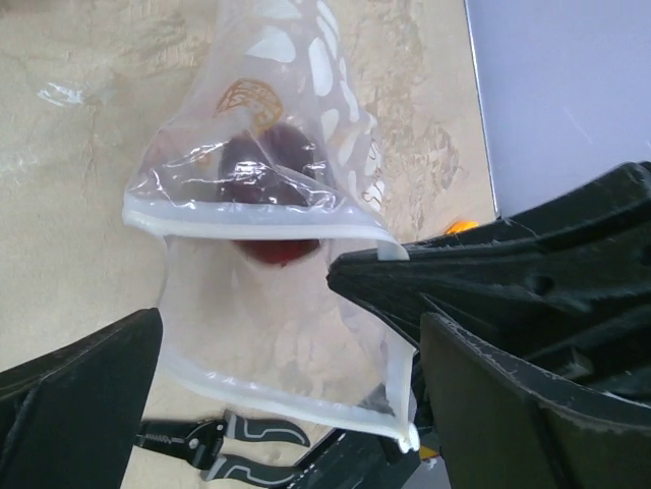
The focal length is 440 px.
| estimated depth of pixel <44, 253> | 26.2cm |
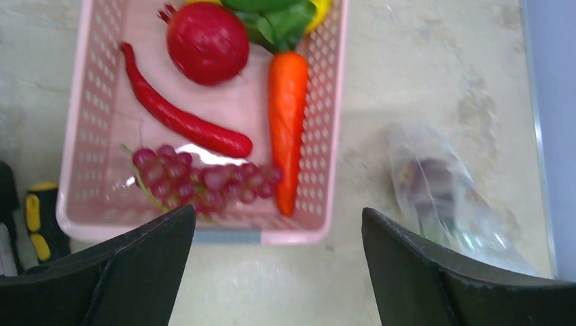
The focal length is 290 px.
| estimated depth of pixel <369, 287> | 38.2cm |
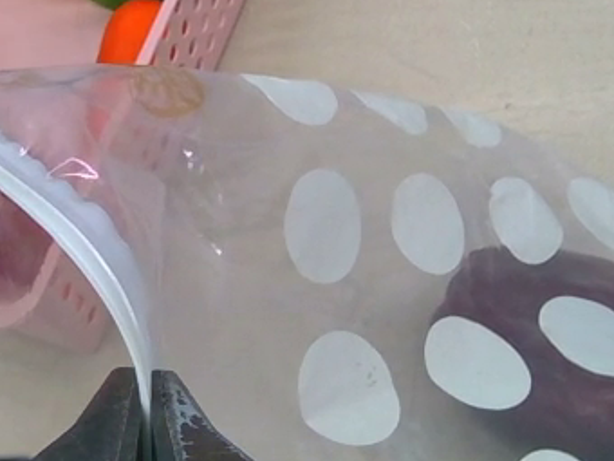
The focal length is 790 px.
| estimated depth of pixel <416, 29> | 40.3cm |
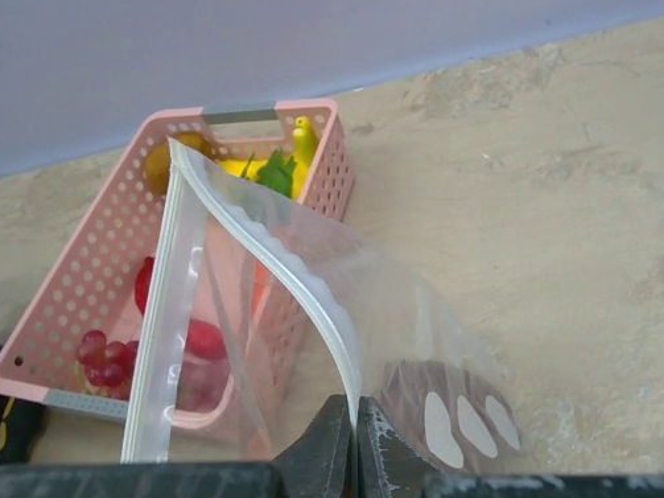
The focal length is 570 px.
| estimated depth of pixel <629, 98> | 50.2cm |
